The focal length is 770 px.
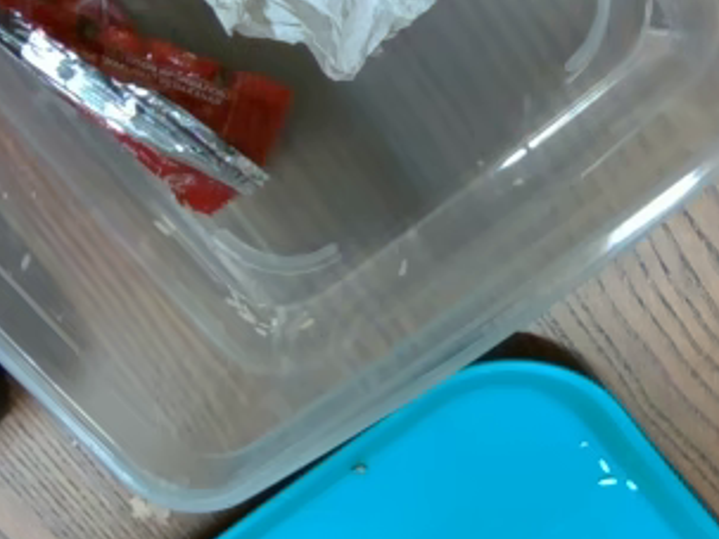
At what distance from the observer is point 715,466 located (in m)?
0.267

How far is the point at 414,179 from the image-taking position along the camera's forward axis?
252mm

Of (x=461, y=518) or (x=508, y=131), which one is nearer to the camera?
(x=508, y=131)

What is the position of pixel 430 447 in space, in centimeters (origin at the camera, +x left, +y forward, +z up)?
(-2.6, 27.2, -6.4)

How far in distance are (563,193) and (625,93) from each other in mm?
36

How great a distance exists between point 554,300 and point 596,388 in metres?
0.035

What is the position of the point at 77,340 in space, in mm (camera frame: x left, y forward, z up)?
(95, 277, -25)

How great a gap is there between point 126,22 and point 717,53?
179mm

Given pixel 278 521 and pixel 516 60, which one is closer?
pixel 516 60

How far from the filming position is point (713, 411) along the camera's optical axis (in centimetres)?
26.2

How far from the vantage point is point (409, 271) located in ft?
0.850

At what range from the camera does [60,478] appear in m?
0.292

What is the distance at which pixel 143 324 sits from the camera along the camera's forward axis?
273 millimetres

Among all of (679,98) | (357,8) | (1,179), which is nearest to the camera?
(357,8)

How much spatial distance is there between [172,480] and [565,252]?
162 millimetres

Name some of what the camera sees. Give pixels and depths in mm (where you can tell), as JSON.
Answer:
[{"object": "red wrapper", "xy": [150, 77], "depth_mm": 219}, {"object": "clear plastic bin", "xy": [694, 91]}]

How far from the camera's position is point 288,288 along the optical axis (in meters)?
0.265

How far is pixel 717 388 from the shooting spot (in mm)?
261
